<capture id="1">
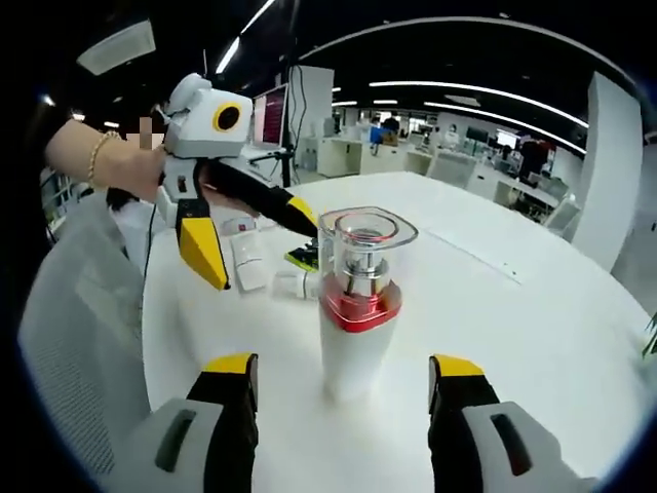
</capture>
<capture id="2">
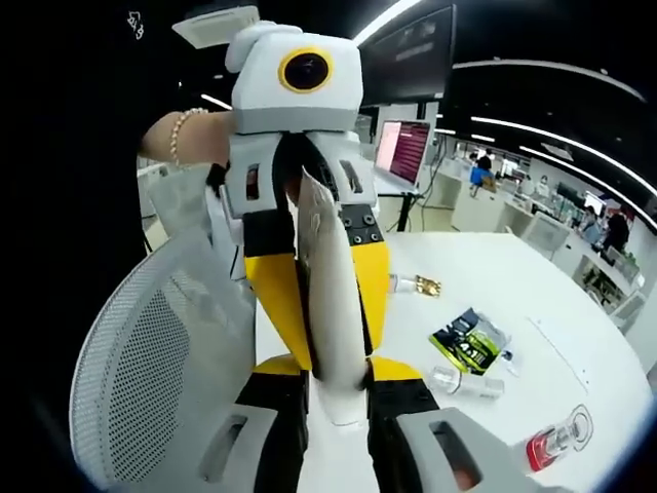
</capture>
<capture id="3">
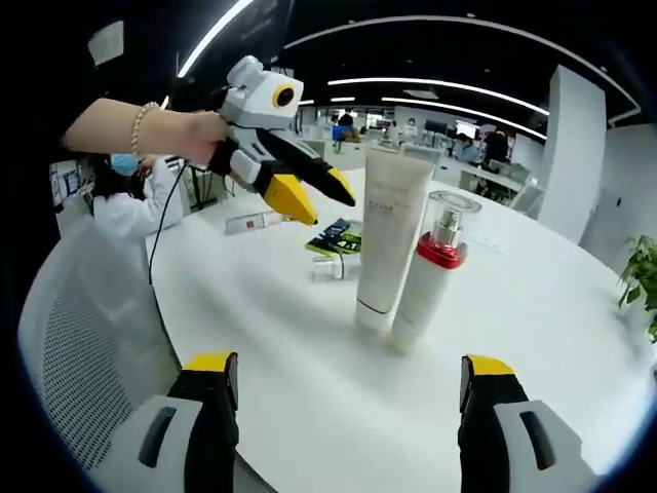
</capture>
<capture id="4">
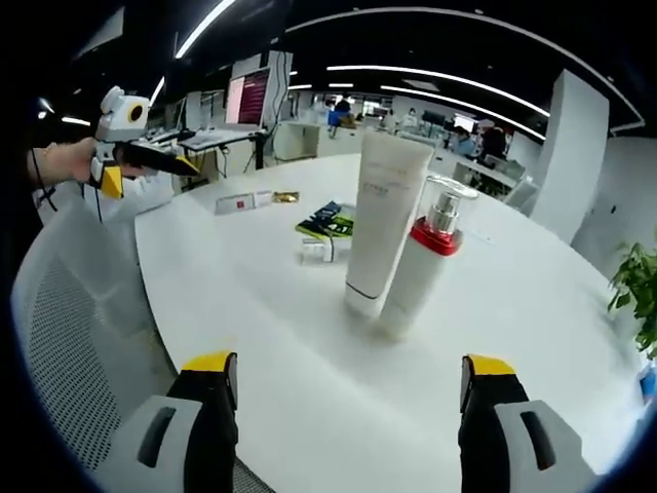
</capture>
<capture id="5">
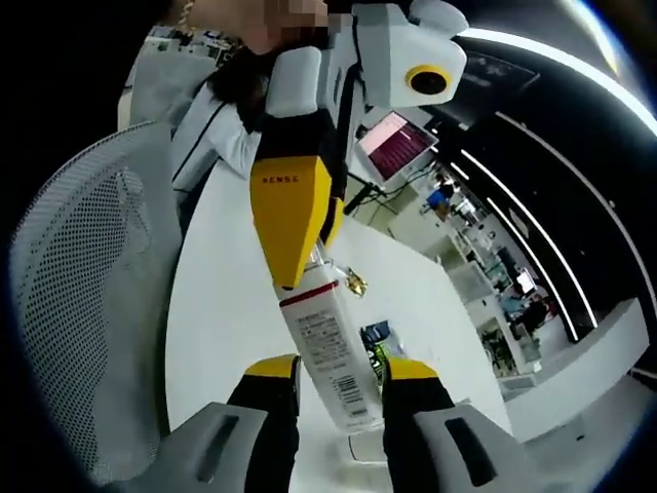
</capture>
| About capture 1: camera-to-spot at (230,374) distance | 7.9 centimeters. |
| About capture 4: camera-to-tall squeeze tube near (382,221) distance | 17.6 centimeters. |
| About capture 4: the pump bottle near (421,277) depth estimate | 16.2 centimeters. |
